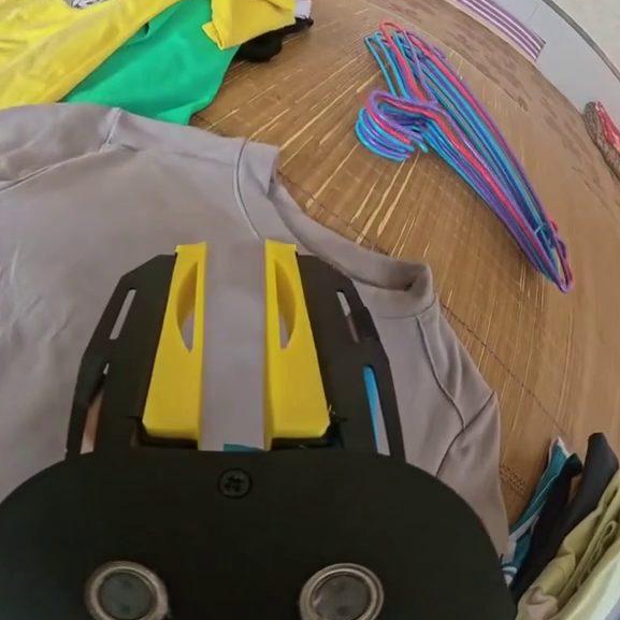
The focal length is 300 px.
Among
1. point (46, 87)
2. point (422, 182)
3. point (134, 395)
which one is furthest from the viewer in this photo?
point (422, 182)

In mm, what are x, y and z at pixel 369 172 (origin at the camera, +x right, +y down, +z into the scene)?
(74, -155, 325)

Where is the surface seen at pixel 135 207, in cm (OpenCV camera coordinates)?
(-13.1, -7.6, 19.1)

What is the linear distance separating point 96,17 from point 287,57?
0.284 meters

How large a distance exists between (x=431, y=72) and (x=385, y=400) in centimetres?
63.3

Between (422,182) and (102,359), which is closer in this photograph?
(102,359)

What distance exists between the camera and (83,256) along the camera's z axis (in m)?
0.165

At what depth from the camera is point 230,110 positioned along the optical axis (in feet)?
0.921

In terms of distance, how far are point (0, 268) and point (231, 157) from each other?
216mm

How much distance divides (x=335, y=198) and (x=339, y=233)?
0.140 feet

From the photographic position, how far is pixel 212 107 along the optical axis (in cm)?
27.2

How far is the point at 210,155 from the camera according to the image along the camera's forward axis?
23.4 cm

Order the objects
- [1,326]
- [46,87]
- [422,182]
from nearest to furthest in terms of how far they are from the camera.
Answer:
1. [1,326]
2. [46,87]
3. [422,182]

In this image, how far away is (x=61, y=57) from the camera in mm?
154

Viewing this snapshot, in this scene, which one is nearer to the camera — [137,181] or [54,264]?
[54,264]

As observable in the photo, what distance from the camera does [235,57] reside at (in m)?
0.314

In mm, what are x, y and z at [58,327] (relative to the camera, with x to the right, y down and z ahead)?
(-163, 19, 152)

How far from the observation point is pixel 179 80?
0.782 feet

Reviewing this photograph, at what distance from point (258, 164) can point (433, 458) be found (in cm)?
30.4

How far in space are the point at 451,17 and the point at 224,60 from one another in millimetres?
1383

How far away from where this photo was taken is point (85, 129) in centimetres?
17.8

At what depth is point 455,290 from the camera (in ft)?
1.058

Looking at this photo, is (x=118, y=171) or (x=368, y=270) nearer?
(x=118, y=171)
